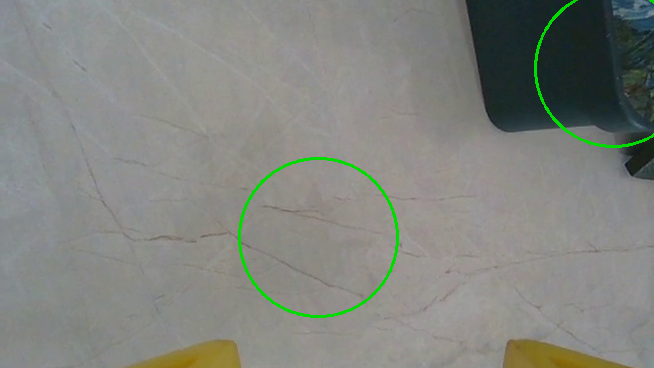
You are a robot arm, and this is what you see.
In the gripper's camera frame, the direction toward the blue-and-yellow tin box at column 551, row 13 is up.
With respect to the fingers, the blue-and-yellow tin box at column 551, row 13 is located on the right.
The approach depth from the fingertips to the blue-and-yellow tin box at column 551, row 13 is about 83 mm.
